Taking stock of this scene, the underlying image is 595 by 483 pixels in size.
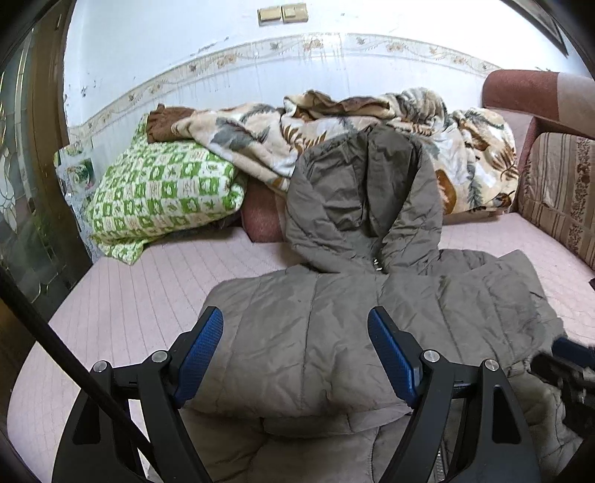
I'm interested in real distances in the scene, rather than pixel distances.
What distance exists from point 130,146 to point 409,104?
88.2 cm

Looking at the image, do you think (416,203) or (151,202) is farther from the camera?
(151,202)

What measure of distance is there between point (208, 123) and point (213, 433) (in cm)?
54.6

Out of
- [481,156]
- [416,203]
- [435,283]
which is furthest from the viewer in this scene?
[481,156]

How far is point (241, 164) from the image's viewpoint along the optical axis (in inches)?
17.27

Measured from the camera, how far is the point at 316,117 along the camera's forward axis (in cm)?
57.6

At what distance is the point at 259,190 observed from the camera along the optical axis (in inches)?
20.14

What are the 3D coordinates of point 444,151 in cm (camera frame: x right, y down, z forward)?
(37.1, -24.1, 44.7)

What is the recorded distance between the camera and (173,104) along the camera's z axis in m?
0.631

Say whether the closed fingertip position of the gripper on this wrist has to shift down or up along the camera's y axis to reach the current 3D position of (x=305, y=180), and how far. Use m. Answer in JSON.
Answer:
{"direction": "up", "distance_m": 0.145}

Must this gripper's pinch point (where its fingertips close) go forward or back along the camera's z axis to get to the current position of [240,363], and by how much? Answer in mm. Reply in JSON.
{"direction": "forward", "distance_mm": 49}

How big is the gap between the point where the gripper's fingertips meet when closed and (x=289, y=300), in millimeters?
114

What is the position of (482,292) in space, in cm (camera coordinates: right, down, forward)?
(21.9, 5.2, 20.1)

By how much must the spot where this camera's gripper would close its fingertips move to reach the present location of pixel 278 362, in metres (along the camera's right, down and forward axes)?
(-0.015, 0.062, 0.046)

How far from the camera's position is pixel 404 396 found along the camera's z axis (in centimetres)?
6.3

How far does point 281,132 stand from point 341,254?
1.106 feet

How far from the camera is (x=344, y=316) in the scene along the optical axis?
0.216m

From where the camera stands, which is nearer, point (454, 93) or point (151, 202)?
point (151, 202)

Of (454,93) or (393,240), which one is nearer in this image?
(393,240)

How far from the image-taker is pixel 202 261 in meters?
0.462

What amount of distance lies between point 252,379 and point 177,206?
396 millimetres

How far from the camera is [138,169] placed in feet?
1.450

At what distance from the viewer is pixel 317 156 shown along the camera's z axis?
0.373 metres

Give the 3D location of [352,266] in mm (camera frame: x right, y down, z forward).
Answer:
(84, 28, 333)

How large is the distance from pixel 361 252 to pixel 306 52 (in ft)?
2.267

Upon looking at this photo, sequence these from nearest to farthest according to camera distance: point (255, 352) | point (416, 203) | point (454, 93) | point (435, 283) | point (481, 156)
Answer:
point (255, 352) < point (435, 283) < point (416, 203) < point (481, 156) < point (454, 93)

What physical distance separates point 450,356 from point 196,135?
579 mm
